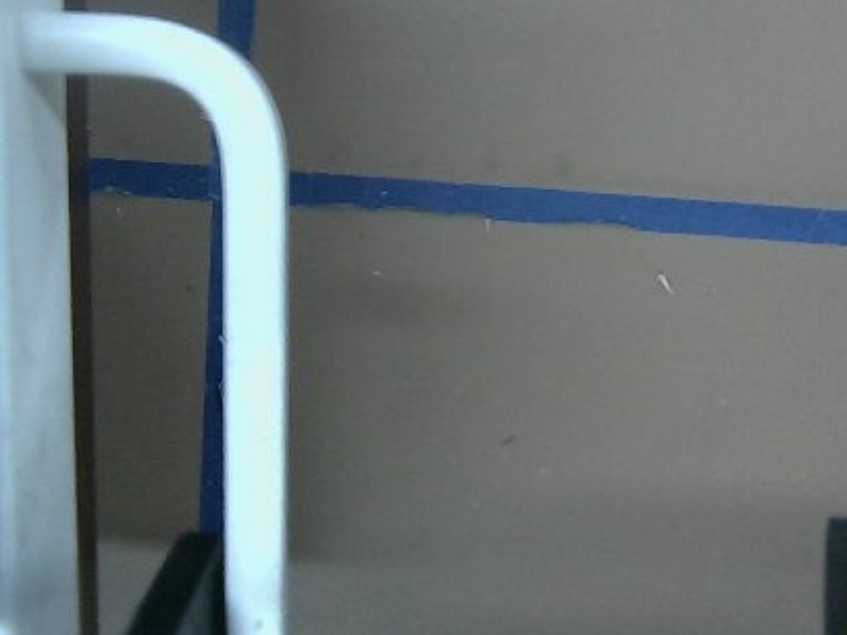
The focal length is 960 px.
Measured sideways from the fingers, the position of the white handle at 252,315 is 0.039 m left.
